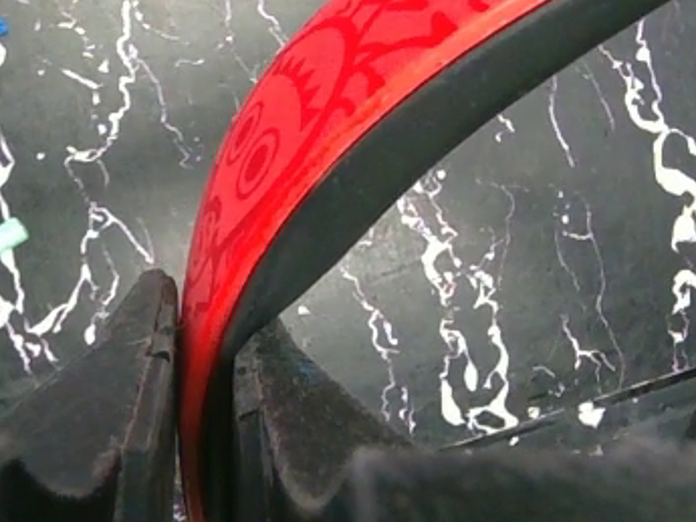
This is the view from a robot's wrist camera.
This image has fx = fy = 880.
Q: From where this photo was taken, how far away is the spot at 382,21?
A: 10.0 cm
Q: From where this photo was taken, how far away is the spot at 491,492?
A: 3.5 cm
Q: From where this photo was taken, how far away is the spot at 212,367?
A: 10.8 cm
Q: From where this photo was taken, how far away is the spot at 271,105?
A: 10.9 cm
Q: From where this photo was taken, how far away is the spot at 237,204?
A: 10.6 cm
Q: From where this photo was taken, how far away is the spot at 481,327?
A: 47.9 cm
